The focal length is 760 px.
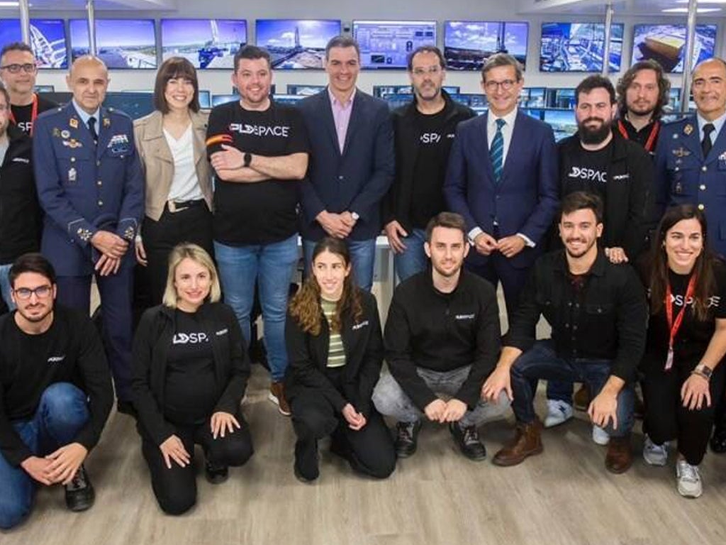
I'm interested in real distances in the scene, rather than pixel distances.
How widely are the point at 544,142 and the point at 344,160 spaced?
2.85 feet

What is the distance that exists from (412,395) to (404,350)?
19 centimetres

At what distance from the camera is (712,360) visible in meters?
2.95

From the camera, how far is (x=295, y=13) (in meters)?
9.44

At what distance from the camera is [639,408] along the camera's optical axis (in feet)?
11.6

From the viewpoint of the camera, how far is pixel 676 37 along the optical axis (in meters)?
10.1

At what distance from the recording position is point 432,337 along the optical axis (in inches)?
124

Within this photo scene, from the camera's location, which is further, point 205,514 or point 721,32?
point 721,32

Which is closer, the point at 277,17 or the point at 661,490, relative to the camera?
the point at 661,490

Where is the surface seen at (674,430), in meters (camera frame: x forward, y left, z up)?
(2.99, -1.21, -0.61)

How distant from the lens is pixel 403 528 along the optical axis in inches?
104

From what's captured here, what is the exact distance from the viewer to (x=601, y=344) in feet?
10.3

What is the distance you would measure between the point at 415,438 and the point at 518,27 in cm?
763

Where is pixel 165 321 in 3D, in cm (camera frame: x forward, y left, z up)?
(288, 75, -19)

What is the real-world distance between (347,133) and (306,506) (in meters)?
1.57

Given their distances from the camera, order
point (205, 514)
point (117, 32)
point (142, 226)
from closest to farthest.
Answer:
1. point (205, 514)
2. point (142, 226)
3. point (117, 32)

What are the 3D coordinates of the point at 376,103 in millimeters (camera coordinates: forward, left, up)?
(3360, -57, 744)

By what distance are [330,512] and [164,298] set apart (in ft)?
3.31

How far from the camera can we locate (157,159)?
3.16m

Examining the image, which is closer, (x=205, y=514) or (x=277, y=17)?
(x=205, y=514)

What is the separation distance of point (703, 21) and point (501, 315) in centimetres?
743

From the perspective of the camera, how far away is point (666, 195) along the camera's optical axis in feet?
11.2

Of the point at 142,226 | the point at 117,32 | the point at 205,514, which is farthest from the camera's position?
the point at 117,32
